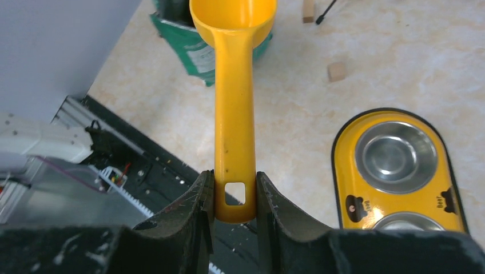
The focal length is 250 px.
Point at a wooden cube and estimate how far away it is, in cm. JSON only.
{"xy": [337, 72], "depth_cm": 53.5}
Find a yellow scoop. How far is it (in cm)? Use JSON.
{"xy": [233, 22], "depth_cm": 16.6}
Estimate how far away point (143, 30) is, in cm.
74.8
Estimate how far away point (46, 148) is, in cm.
46.3
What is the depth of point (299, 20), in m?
0.611
